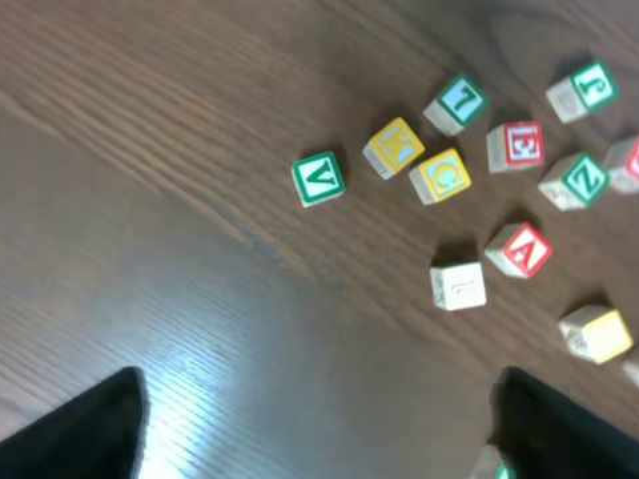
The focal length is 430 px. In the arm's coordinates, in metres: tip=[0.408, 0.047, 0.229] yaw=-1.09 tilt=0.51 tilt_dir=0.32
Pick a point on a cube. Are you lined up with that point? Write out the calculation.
Cube: at (517, 249)
Going straight down, the gripper lands at: (287, 297)
Error right in the image ≈ 0.164 m
Error up in the image ≈ 0.038 m
Image right, in the arm's axes = (cos(yaw), sin(yaw)) = (cos(-1.09), sin(-1.09)) = (0.462, -0.887)
Image up, in the arm's axes = (-sin(yaw), cos(yaw)) = (0.887, 0.462)
Move = error right × image right + error up × image up = 0.164 × (0.462, -0.887) + 0.038 × (0.887, 0.462) = (0.109, -0.128) m
Goal = tip + move = (0.408, 0.047) + (0.109, -0.128) = (0.517, -0.081) m
Distance to move = √(0.109² + (-0.128)²) = 0.168 m
Lined up (within 0.02 m)? 0.168 ≥ 0.02, so no
